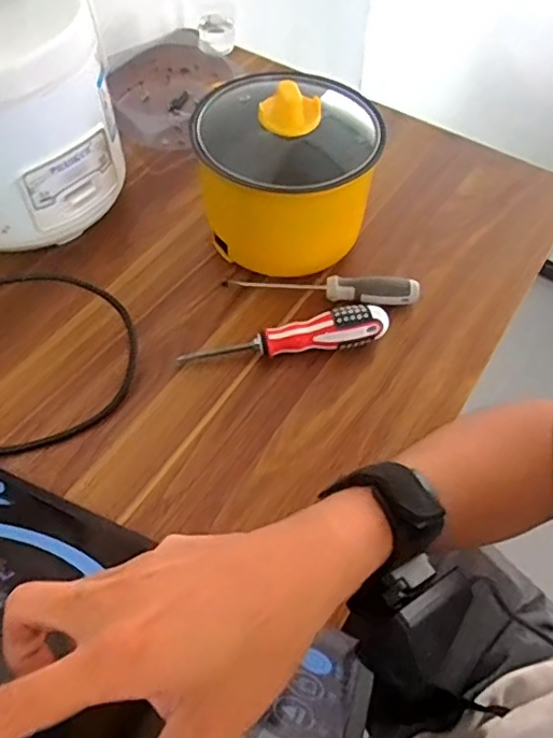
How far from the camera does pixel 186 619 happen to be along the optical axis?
0.24 m

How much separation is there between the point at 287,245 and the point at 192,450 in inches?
8.16

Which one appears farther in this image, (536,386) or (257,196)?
(536,386)

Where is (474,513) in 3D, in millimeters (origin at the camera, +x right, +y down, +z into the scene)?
(127, 92, 383)

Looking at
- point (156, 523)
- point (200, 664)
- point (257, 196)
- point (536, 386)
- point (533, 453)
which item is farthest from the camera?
point (536, 386)

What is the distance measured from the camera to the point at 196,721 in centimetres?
23.1

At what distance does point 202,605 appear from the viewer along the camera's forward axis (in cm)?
24.0

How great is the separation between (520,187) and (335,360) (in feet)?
1.12

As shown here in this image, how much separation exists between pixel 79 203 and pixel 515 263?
18.09 inches

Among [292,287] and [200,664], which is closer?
[200,664]

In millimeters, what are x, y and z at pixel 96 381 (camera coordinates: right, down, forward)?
(-153, 10, 515)

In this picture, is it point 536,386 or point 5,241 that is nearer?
point 5,241

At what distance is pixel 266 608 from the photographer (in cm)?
24.3

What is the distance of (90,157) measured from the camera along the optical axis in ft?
1.80

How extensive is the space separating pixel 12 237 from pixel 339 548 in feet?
1.51

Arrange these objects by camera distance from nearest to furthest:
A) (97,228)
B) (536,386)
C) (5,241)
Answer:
(5,241) → (97,228) → (536,386)

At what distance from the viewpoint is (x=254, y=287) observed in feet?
1.87

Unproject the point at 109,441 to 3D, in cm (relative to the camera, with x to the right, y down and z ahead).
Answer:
(-13.6, 5.9, 49.7)

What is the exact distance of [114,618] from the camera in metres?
0.24

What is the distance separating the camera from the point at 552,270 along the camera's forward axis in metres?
1.58

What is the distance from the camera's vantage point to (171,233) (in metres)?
0.63

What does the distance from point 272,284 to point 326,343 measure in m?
0.09

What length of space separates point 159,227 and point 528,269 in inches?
15.82
